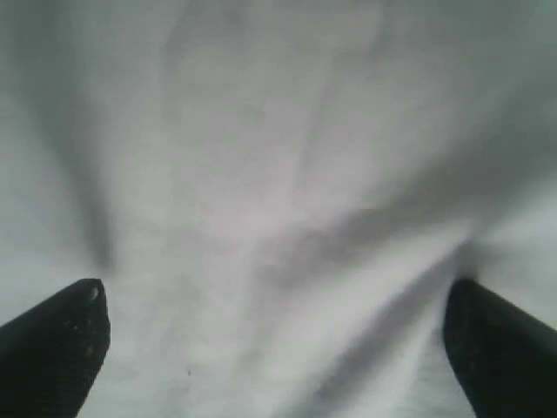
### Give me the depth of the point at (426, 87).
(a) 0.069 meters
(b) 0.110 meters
(b) 0.110 meters

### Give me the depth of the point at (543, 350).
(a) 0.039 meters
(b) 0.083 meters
(b) 0.083 meters

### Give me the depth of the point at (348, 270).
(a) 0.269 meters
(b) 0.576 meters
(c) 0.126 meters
(c) 0.126 meters

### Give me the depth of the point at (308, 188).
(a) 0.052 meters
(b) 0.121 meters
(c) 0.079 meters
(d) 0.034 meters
(b) 0.121 meters

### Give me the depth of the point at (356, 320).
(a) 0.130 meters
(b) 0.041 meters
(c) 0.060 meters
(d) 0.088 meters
(a) 0.130 meters

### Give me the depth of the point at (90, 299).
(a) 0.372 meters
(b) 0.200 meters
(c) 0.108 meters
(c) 0.108 meters

